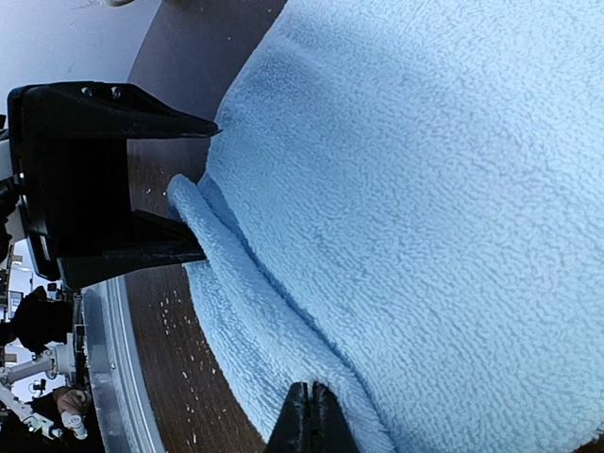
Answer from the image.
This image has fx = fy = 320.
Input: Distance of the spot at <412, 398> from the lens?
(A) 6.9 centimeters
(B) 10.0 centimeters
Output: A
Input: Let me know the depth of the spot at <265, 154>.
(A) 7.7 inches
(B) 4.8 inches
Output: B
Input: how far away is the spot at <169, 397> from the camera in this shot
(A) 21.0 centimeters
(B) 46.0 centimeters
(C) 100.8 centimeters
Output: A
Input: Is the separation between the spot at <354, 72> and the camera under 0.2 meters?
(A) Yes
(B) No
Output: A
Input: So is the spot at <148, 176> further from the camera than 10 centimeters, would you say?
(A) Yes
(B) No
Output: A
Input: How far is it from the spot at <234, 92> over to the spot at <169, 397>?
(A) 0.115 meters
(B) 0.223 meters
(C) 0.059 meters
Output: B
